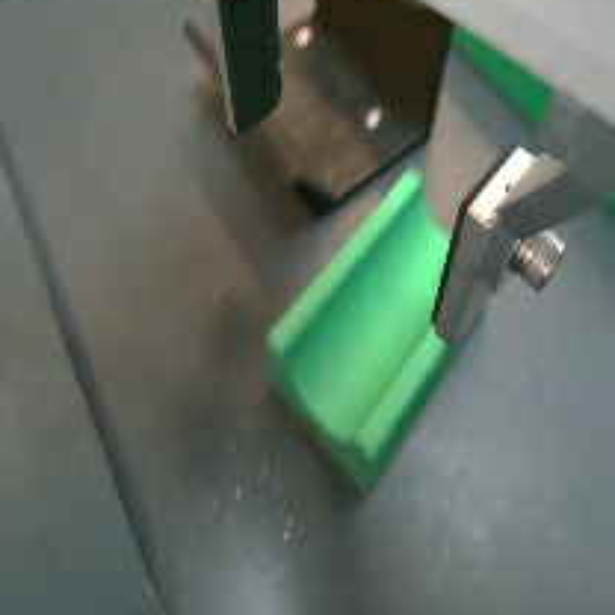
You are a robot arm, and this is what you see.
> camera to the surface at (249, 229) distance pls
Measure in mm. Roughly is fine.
260
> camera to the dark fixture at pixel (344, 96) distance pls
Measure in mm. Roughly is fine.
293
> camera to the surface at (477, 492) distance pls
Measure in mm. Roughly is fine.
200
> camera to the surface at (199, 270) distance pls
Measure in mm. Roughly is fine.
249
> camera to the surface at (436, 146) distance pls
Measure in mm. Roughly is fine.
283
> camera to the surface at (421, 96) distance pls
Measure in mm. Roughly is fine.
269
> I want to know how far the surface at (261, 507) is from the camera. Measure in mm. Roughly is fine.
200
